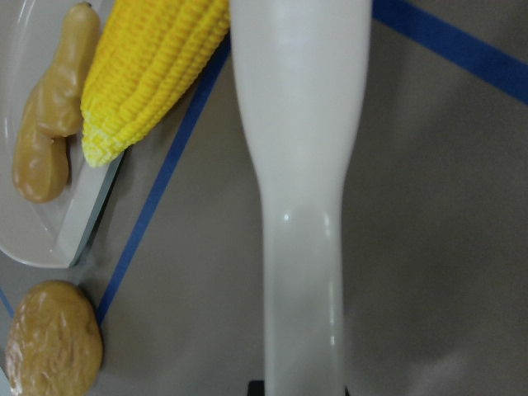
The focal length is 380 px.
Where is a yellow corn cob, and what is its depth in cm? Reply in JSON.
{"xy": [157, 45], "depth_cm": 16.5}
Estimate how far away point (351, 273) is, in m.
0.16
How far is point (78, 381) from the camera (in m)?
0.27
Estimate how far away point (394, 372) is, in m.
0.15
